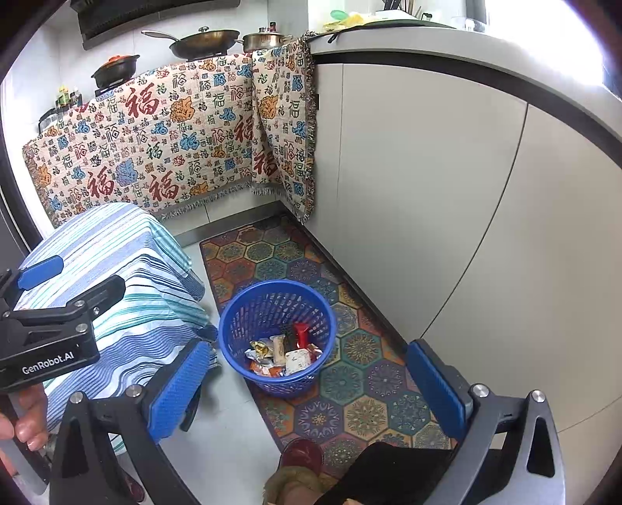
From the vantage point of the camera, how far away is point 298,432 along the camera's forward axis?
21.07 inches

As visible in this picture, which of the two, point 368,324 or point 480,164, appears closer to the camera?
point 480,164

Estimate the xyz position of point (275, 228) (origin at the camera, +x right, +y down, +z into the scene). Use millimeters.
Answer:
(-149, -192, 1139)

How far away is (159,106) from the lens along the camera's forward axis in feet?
1.841

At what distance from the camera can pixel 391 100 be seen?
1.153 feet

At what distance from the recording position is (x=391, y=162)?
17.08 inches

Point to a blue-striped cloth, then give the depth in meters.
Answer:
(117, 268), 0.324 meters

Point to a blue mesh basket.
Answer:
[280, 383]

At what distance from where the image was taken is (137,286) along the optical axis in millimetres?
315

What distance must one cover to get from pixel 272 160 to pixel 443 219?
0.716m

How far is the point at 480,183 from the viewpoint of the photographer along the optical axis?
277mm

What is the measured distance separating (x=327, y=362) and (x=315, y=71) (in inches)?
33.40

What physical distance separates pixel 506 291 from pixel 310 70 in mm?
675

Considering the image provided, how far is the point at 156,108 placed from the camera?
0.557 meters

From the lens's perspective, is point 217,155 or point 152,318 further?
point 217,155

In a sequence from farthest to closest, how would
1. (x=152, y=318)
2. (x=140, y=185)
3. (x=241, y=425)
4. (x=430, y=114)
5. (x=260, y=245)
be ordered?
(x=260, y=245)
(x=140, y=185)
(x=241, y=425)
(x=152, y=318)
(x=430, y=114)

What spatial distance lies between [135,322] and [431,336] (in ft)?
1.990

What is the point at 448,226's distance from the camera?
0.367 metres

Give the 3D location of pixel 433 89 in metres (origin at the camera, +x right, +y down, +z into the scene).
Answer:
(0.208, -0.293, 0.266)

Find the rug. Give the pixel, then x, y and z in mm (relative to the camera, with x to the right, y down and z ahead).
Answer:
[362, 404], at (159, 386, 586)
